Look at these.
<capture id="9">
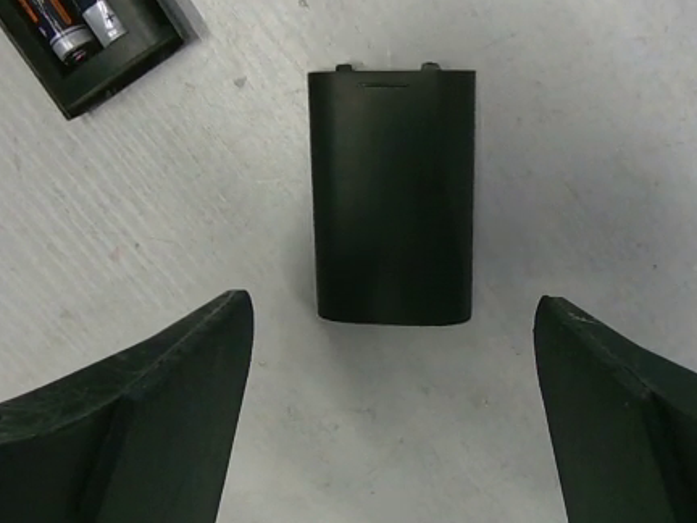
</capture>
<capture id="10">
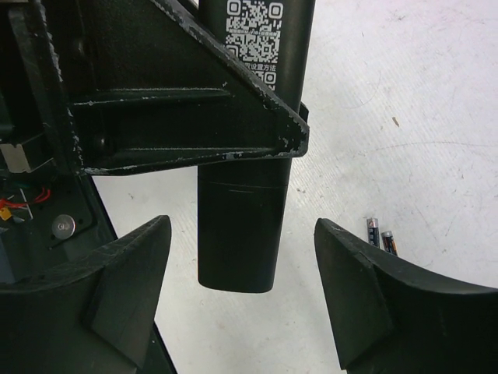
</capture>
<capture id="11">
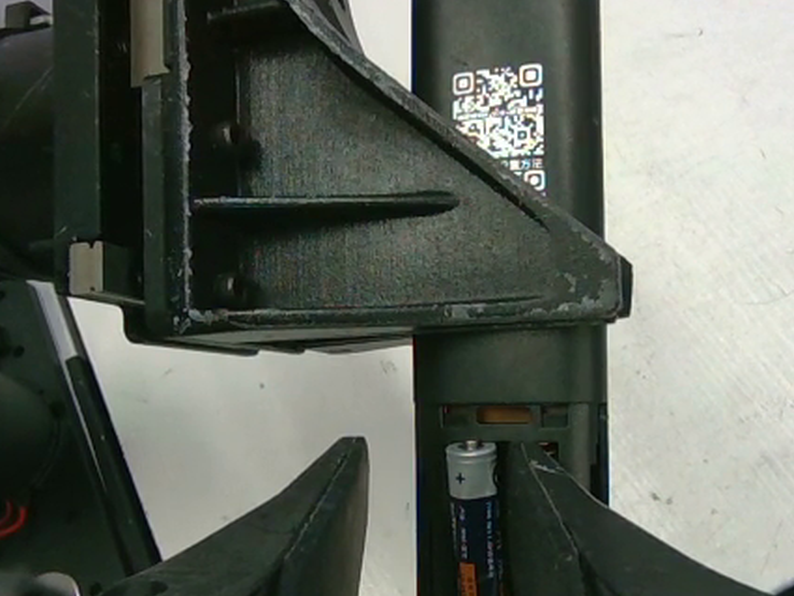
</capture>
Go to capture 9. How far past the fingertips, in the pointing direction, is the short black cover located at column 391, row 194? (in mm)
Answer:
21
